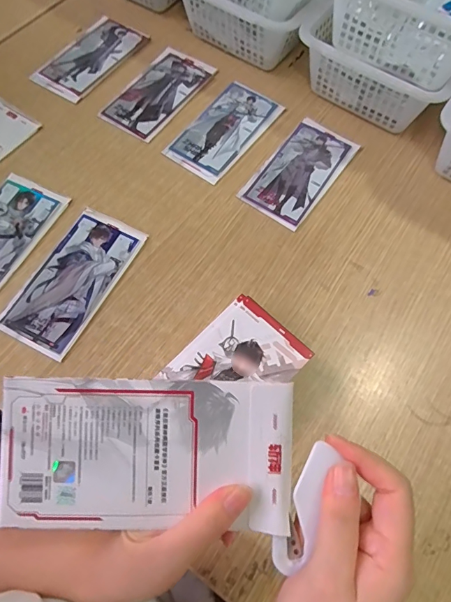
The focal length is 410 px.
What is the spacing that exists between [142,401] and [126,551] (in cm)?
8.2

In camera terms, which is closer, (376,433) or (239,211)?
(376,433)

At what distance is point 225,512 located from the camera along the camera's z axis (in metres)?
0.220

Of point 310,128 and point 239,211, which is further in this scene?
point 310,128

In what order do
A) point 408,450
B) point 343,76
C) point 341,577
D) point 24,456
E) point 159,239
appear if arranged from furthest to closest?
point 343,76 > point 159,239 > point 408,450 > point 24,456 > point 341,577

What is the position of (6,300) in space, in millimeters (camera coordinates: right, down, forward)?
(-228, 0, 425)

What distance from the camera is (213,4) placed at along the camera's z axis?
0.539m

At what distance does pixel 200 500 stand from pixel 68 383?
99 mm

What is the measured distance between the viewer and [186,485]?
0.228 metres

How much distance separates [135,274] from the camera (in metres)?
0.444

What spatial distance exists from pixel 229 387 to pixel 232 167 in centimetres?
35.2

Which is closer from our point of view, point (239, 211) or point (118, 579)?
point (118, 579)

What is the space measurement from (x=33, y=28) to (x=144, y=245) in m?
0.427

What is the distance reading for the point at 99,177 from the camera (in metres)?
0.494

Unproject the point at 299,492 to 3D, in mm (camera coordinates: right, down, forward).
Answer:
(42, 107, 228)

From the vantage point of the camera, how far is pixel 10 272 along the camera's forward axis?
0.436 m

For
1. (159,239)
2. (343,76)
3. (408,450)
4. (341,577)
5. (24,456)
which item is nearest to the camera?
(341,577)

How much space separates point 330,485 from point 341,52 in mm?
486

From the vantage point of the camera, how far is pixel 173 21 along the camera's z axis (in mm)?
632

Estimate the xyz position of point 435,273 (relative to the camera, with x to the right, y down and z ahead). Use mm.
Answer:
(238, -31, 461)

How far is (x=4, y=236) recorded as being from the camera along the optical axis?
1.485 feet

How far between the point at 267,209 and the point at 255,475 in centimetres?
33.2

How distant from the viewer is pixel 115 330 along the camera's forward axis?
41.7 centimetres
